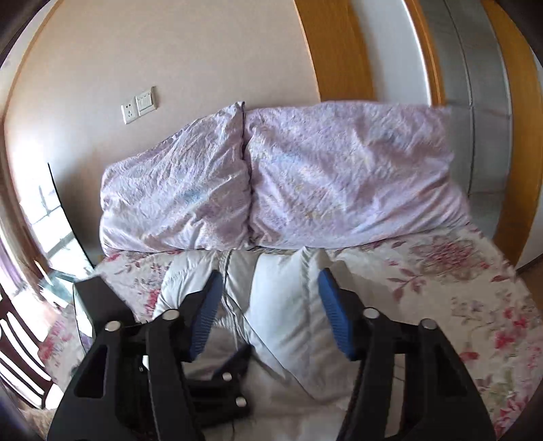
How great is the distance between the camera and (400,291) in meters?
0.281

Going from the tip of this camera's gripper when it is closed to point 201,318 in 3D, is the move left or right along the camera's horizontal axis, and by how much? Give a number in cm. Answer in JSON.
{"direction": "left", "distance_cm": 3.1}

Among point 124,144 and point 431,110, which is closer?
point 431,110

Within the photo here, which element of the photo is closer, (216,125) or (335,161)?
(335,161)

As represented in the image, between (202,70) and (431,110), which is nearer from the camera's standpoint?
(431,110)

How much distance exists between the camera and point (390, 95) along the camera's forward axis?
0.464 metres

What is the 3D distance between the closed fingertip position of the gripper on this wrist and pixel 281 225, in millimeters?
351

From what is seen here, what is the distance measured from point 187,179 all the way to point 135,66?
0.582 m

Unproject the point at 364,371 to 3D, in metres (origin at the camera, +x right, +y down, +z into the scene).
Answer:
(0.028, 0.044, 0.045)

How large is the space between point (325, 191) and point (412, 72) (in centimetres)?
51.3

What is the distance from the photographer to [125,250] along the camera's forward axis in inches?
23.58

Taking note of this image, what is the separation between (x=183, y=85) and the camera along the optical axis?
0.544 m

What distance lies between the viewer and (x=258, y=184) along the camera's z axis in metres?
0.508

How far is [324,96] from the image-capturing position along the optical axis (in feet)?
1.635

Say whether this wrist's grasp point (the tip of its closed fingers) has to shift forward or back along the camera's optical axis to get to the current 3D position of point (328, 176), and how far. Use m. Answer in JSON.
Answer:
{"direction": "forward", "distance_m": 0.293}

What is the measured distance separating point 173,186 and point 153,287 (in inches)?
10.99

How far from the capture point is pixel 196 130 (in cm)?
54.3

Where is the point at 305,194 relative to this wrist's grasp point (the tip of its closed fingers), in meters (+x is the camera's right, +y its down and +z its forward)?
(0.075, -0.095, 0.322)

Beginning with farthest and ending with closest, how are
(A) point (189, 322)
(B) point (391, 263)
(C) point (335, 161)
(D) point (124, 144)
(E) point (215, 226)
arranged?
1. (D) point (124, 144)
2. (E) point (215, 226)
3. (C) point (335, 161)
4. (B) point (391, 263)
5. (A) point (189, 322)

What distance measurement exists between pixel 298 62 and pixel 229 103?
24.1 centimetres

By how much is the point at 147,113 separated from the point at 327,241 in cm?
74.2

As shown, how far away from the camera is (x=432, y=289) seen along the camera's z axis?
10.28 inches

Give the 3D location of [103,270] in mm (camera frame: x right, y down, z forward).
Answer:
(-581, 170, 541)

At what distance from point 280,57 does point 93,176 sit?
0.994 m

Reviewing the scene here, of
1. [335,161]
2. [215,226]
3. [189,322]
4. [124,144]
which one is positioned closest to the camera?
[189,322]

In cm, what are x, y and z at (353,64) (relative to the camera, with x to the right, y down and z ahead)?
(23.6, -44.9, 44.2)

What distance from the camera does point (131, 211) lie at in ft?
1.940
